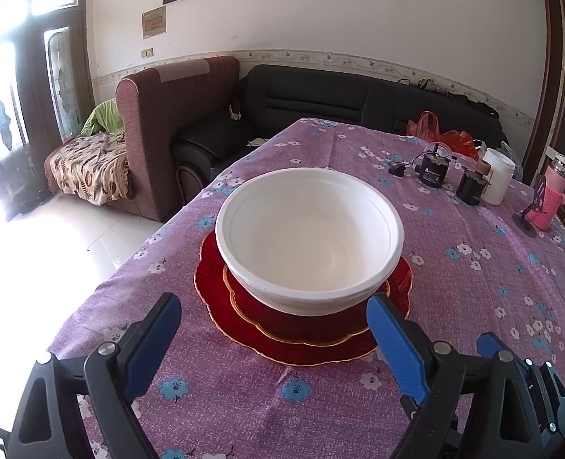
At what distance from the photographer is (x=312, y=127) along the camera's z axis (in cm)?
64.5

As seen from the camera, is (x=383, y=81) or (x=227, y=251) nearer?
(x=227, y=251)

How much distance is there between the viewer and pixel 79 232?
135.6 centimetres

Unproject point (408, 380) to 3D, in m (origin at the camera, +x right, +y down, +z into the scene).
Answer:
(0.043, 0.051, 0.066)

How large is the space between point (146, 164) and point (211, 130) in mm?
409

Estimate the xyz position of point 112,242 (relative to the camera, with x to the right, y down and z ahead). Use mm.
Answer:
(-1063, 85, 1319)

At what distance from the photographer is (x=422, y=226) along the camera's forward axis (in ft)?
1.141

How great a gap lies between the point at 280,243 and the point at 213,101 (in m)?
1.528

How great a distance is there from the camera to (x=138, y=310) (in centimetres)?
21.1

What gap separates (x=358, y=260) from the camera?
22.5cm

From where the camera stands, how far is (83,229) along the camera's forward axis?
1.383 meters

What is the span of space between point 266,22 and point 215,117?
2.805 ft

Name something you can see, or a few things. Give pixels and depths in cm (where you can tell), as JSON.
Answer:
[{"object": "white jar", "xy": [497, 176]}, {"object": "purple flowered tablecloth", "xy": [479, 276], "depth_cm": 26.6}, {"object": "brown armchair", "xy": [176, 125], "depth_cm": 124.1}, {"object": "pink bottle", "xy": [552, 202]}]

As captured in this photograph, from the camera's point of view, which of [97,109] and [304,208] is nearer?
[304,208]

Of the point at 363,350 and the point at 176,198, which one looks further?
the point at 176,198

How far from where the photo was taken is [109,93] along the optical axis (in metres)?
2.101

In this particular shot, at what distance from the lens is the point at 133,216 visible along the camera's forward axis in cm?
151.1

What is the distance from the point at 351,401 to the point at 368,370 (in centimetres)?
3.3
